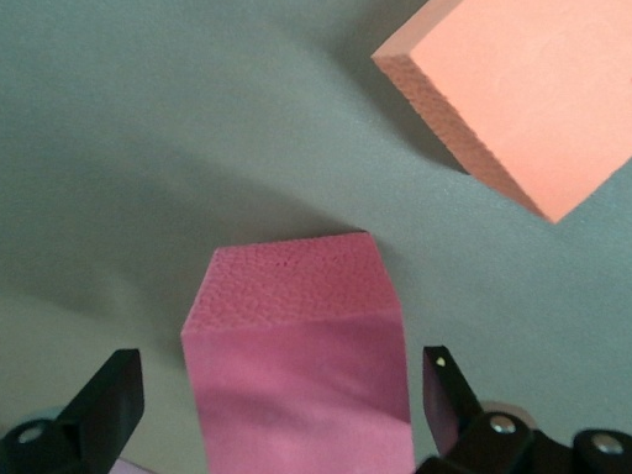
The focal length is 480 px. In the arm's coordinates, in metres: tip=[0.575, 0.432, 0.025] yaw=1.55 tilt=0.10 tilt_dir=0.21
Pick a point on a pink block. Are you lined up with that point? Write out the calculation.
Pink block: pixel (294, 347)
Going straight down, the gripper lands at: (283, 353)
Error right in the image ≈ 0.005 m
Error up in the image ≈ 0.022 m
Image right, in the arm's axes = (cos(yaw), sin(yaw)) = (cos(1.55), sin(1.55)) = (0.021, 1.000)
Image up, in the arm's axes = (-sin(yaw), cos(yaw)) = (-1.000, 0.021)
Move = error right × image right + error up × image up = 0.005 × (0.021, 1.000) + 0.022 × (-1.000, 0.021) = (-0.022, 0.005) m
Target = tip + move = (0.575, 0.432) + (-0.022, 0.005) = (0.553, 0.437) m
Length of the move = √((-0.022)² + 0.005²) = 0.023 m
Lined up (within 0.02 m)? 0.023 ≥ 0.02, so no
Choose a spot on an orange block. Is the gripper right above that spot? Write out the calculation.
Orange block: pixel (557, 54)
Going straight down, the gripper lands at: (283, 353)
Error right in the image ≈ 0.069 m
Error up in the image ≈ 0.097 m
Image right, in the arm's axes = (cos(yaw), sin(yaw)) = (cos(1.55), sin(1.55)) = (0.021, 1.000)
Image up, in the arm's axes = (-sin(yaw), cos(yaw)) = (-1.000, 0.021)
Move = error right × image right + error up × image up = 0.069 × (0.021, 1.000) + 0.097 × (-1.000, 0.021) = (-0.096, 0.071) m
Target = tip + move = (0.575, 0.432) + (-0.096, 0.071) = (0.479, 0.503) m
Length of the move = √((-0.096)² + 0.071²) = 0.119 m
Lined up (within 0.02 m)? 0.119 ≥ 0.02, so no
